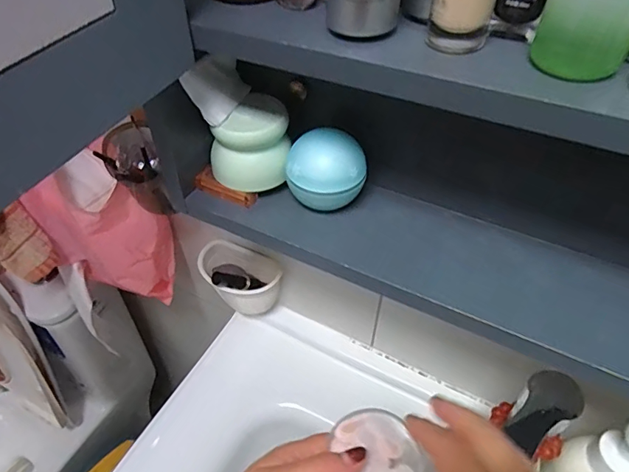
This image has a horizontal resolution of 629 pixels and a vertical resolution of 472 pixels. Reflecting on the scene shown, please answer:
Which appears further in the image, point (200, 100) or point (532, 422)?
point (532, 422)

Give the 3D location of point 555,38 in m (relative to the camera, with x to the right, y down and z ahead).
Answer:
(0.123, -0.101, 0.247)

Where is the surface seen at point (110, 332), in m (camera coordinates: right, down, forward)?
(-0.431, 0.205, 0.957)

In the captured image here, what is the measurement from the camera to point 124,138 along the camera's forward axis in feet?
1.775

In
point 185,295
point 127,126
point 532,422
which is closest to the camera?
point 532,422

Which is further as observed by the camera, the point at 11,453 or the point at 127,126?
the point at 11,453

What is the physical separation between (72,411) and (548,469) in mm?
955

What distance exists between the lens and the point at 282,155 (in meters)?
0.404

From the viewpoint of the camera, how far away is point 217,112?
0.389 metres

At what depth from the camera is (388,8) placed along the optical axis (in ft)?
0.906

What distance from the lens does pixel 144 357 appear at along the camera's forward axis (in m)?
1.062

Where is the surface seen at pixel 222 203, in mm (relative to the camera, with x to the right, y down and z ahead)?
(-83, -30, 416)

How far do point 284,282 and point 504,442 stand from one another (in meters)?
0.439

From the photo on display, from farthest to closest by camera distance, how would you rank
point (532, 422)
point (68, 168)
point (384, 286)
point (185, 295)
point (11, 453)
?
point (11, 453) → point (185, 295) → point (68, 168) → point (532, 422) → point (384, 286)

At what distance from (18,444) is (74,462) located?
0.247 metres

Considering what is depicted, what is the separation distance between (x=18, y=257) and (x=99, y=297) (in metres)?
0.267

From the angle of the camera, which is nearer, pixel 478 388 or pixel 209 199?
pixel 209 199

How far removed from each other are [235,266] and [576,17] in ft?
1.690

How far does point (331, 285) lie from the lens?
26.43 inches

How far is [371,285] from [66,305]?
67.3 centimetres

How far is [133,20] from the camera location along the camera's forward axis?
0.263 metres

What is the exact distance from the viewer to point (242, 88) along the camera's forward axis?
41.1cm

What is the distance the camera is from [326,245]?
38.9 centimetres
